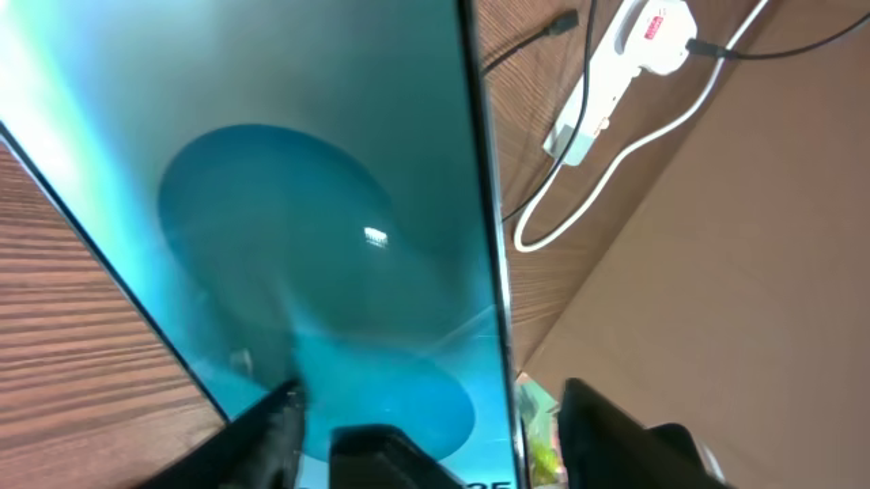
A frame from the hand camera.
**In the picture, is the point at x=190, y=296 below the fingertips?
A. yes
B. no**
B

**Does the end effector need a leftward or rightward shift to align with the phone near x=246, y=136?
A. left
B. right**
A

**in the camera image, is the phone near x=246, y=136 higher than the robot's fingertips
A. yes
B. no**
A

